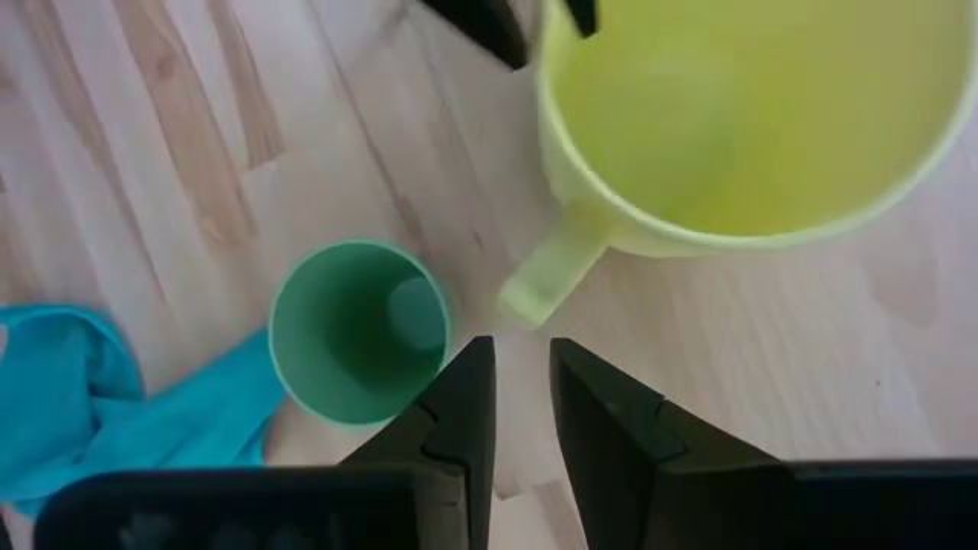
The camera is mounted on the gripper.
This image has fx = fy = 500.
measured fingertip distance to the green cup	22.5 centimetres
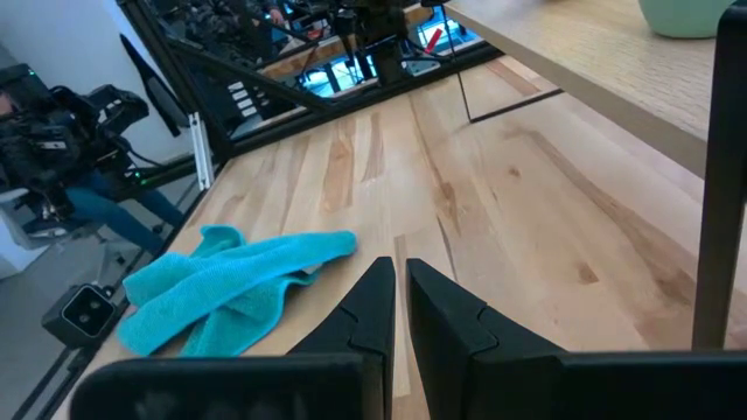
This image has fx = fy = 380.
measured fingertip distance to the green cup	13.6 centimetres
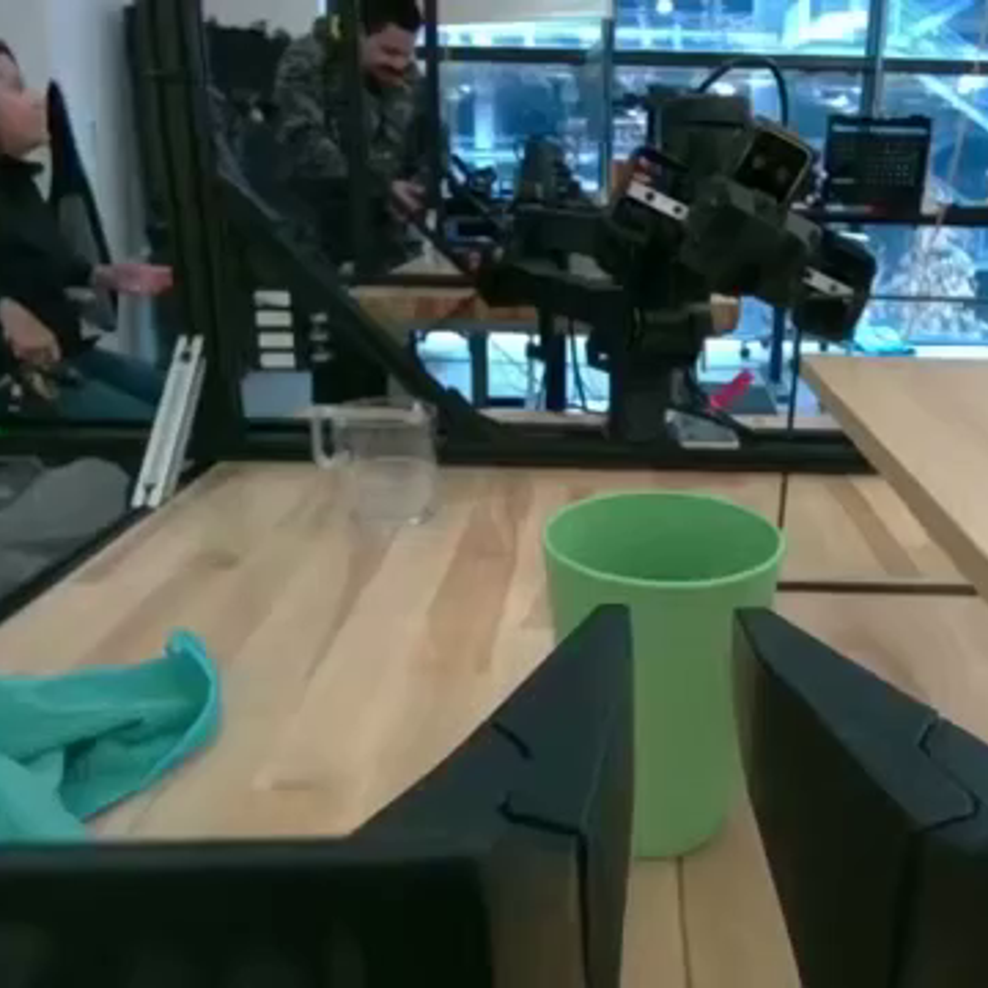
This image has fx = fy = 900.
measured fingertip distance to the green cup	26.2 centimetres
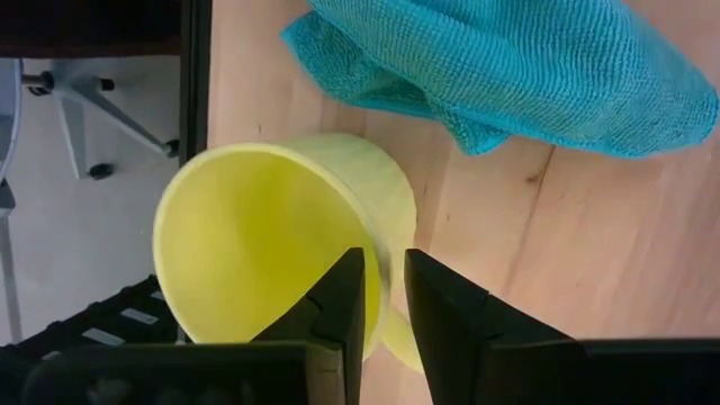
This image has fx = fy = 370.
measured fingertip distance to the yellow mug	8.9 centimetres
